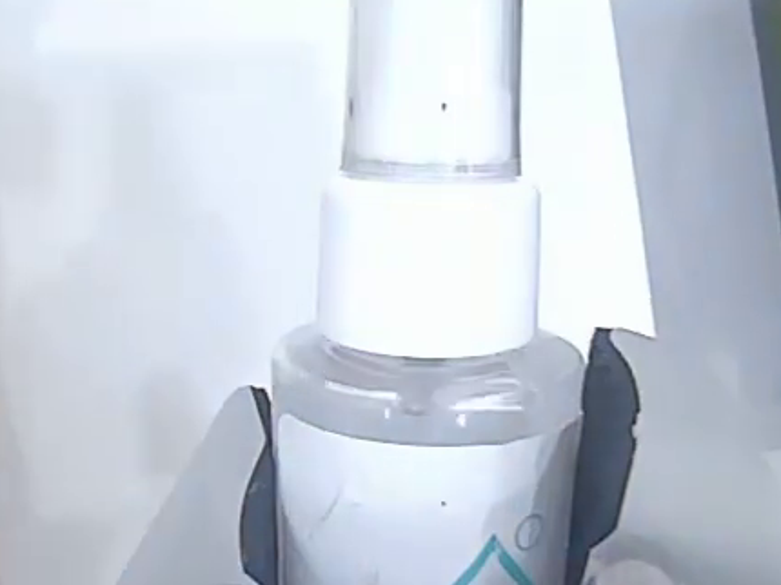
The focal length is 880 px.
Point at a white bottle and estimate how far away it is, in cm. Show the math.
Position in the image: (425, 406)
Edges: (275, 432), (574, 450)
Apparent size = sqrt((574 - 275)**2 + (450 - 432)**2) = 300 px
True size ~ 3.6 cm
Distance from the camera = focal length * true size / apparent size = 880 * 3.6 / 300 = 10.6 cm
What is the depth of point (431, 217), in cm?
9.5
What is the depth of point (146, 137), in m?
0.336
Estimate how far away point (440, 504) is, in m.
0.099
